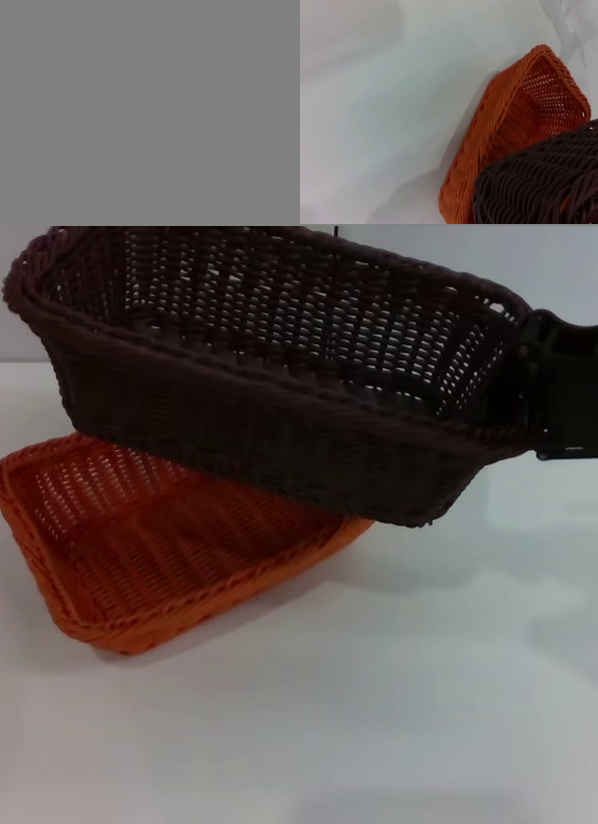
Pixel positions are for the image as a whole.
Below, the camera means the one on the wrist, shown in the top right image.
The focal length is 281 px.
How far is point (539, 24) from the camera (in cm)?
52.5
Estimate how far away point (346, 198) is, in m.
0.32
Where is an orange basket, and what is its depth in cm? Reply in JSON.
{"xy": [519, 121], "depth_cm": 49.0}
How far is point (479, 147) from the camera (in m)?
0.33
